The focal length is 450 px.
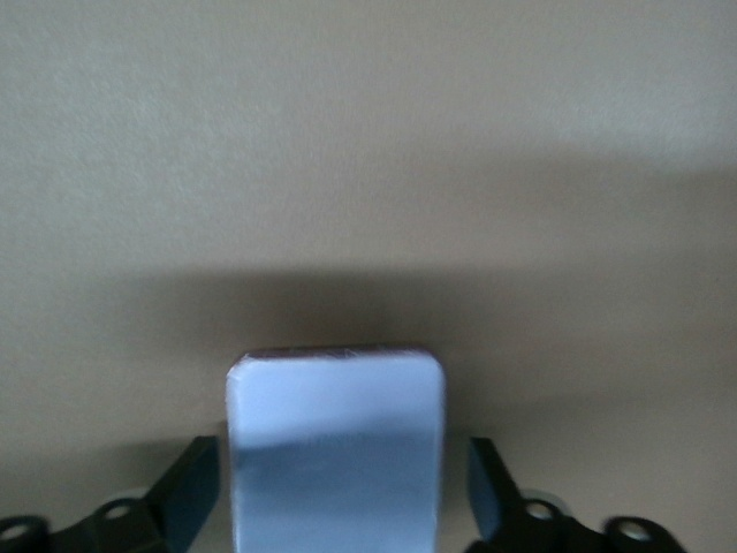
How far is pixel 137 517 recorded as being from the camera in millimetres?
105

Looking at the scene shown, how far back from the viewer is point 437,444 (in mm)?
147

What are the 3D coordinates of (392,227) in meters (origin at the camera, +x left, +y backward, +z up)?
(-0.008, -0.168, 0.020)

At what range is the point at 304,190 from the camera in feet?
0.521

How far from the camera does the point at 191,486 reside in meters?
0.131

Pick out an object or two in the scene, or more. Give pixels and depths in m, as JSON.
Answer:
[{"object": "lavender phone", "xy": [333, 442], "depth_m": 0.138}]

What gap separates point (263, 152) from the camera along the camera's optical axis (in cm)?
15.4

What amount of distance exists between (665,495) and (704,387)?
0.057 meters

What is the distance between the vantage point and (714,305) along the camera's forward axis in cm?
20.8

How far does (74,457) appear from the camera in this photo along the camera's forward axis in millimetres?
154

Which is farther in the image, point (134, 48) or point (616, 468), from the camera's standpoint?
point (616, 468)

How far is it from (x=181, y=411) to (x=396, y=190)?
11.3cm

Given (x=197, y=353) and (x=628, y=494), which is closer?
(x=197, y=353)

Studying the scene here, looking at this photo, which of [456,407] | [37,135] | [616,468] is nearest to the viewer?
[37,135]

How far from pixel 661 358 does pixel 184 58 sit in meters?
0.232

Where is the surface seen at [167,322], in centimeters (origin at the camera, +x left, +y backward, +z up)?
(7.1, -15.5, -1.4)

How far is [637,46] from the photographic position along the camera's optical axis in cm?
17.9

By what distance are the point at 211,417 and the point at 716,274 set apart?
22.9cm
